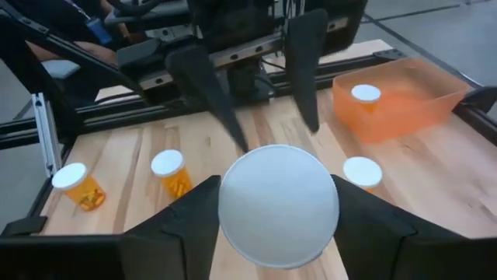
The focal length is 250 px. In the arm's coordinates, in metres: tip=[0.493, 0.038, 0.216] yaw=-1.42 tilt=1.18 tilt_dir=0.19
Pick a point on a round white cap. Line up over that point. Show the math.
Round white cap: pixel (168, 163)
Going straight down, the gripper lands at: (273, 183)
Error right in the picture ≈ -0.141 m
Error up in the picture ≈ 0.166 m
Picture right, in the arm's axes = (cos(yaw), sin(yaw)) = (cos(-1.42), sin(-1.42)) = (0.150, -0.989)
Picture up, in the arm's axes = (-sin(yaw), cos(yaw)) = (0.989, 0.150)
Move = error right × picture right + error up × picture up = -0.141 × (0.150, -0.989) + 0.166 × (0.989, 0.150) = (0.143, 0.164) m
New position = tip + move = (0.493, 0.038) + (0.143, 0.164) = (0.636, 0.202) m
Length of the move = √(0.143² + 0.164²) = 0.218 m
Lined up to begin with (within 0.02 m)? 0.218 ≥ 0.02, so no
